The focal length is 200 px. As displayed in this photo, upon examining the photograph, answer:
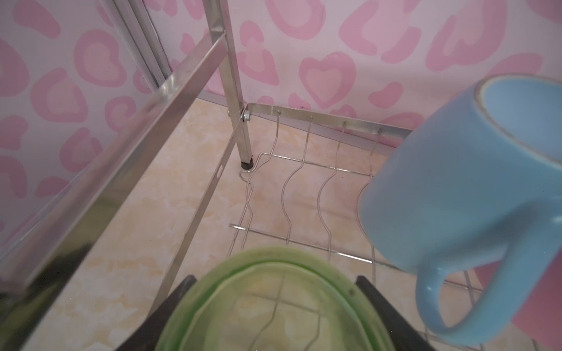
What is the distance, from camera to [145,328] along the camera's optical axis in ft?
0.211

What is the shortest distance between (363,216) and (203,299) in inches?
5.20

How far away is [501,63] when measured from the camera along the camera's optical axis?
186mm

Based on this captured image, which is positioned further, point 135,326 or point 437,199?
point 135,326

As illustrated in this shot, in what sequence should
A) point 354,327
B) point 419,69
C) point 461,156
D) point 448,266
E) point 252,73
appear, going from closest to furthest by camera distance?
point 354,327 → point 461,156 → point 448,266 → point 419,69 → point 252,73

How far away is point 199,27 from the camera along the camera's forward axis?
27.9 cm

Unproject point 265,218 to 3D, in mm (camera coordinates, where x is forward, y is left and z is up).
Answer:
(223, 9, -46)

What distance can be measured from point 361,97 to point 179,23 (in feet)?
0.913

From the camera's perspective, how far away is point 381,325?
0.063 m

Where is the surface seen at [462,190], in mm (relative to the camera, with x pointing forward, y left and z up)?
(88, -85, -6)

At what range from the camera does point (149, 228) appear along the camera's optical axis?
21.8 centimetres

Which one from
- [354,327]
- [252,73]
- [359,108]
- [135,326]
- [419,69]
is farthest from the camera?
[252,73]

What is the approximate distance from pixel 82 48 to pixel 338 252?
0.404 m

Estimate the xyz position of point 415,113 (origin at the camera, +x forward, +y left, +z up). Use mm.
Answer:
(249, -181, 74)

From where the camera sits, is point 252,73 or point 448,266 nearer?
point 448,266

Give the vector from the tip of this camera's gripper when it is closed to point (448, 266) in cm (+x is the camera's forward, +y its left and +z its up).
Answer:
(1.6, -10.0, 0.3)

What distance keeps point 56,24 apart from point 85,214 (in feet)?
1.027

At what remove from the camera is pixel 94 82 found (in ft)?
0.945

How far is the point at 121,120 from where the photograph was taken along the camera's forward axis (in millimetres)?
341

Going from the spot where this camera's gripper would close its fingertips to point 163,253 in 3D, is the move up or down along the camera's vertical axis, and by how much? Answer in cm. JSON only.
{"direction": "down", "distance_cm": 2.5}

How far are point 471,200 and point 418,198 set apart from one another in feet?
0.070

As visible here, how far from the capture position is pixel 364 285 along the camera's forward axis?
82mm

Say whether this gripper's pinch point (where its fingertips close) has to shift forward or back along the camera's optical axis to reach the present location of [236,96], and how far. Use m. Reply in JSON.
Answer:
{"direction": "forward", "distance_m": 0.077}

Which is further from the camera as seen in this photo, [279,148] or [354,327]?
[279,148]

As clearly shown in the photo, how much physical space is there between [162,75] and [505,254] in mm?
445

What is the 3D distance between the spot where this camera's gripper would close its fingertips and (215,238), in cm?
13.4

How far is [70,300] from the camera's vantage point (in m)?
0.184
